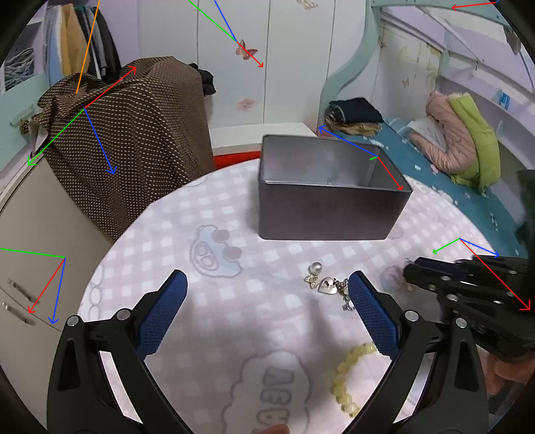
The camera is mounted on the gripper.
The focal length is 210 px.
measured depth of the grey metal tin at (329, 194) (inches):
6
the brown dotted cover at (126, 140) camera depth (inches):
17
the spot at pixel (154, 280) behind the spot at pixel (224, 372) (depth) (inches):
2
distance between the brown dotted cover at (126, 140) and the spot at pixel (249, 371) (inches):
22
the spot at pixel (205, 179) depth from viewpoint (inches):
11
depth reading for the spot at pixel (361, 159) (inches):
9
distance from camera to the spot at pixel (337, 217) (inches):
7
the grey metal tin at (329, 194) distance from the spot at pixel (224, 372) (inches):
6
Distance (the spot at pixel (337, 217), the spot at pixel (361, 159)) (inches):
4
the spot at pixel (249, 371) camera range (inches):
5
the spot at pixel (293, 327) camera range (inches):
5
